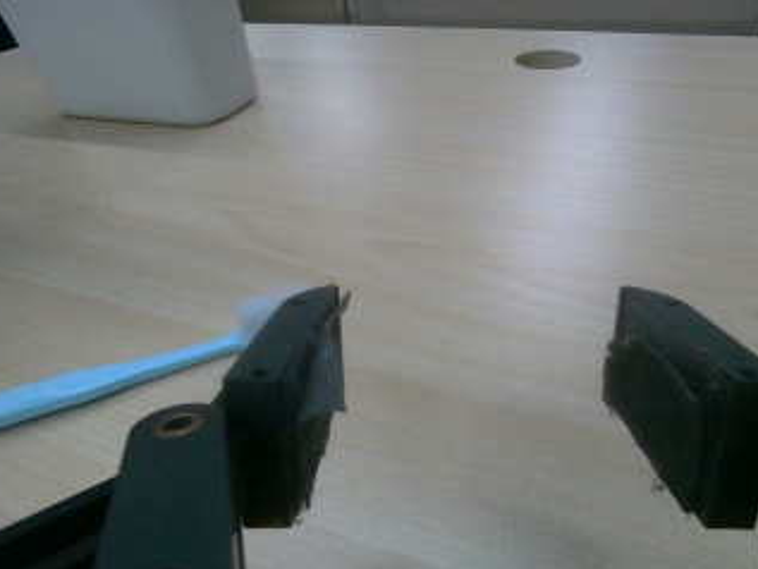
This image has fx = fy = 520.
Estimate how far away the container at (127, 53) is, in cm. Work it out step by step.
True span ≈ 14.0 cm
Edges: (32, 63), (252, 63)
Span in the image = 252 − 32 = 220 px
Depth = focal length × true span ÷ span in the image = 520 × 14.0 ÷ 220 = 33.1 cm
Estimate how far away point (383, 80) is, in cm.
38.3
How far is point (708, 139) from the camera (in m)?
0.278
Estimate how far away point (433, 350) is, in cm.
17.5
